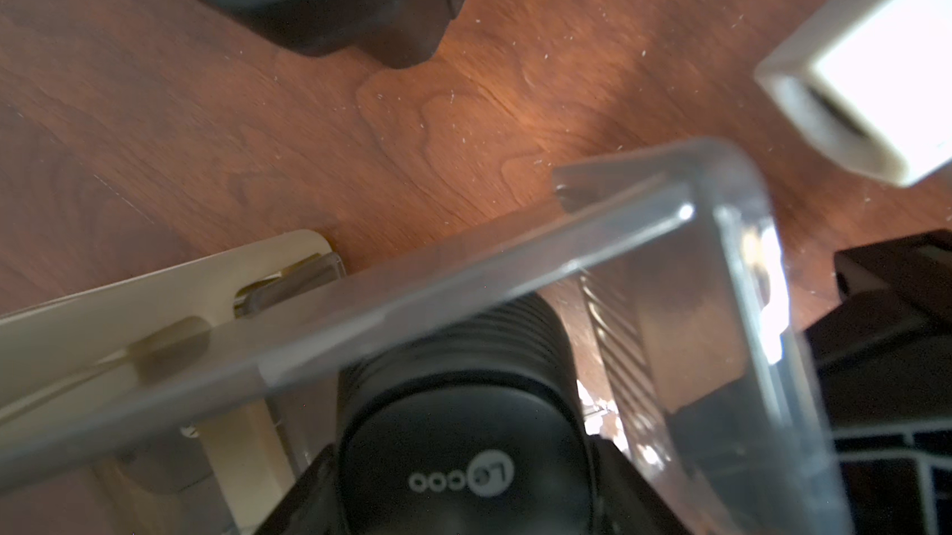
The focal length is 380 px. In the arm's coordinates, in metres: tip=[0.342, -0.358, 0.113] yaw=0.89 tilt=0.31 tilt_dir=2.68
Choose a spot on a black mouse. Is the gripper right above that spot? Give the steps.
Black mouse: at (459, 510)
Spot straight below the gripper: (472, 453)
Error right in the image ≈ -0.002 m
Error up in the image ≈ -0.002 m
Image right, in the arm's axes = (cos(yaw), sin(yaw)) = (cos(0.89), sin(0.89)) = (0.629, 0.777)
Image up, in the arm's axes = (-sin(yaw), cos(yaw)) = (-0.777, 0.629)
Move = error right × image right + error up × image up = -0.002 × (0.629, 0.777) + (-0.002) × (-0.777, 0.629) = (0.000, -0.003) m
New position = tip + move = (0.342, -0.358) + (0.000, -0.003) = (0.342, -0.361) m
Length of the move = √(0.000² + (-0.003)²) = 0.003 m
Lined up (within 0.02 m)? 0.003 < 0.02, so yes
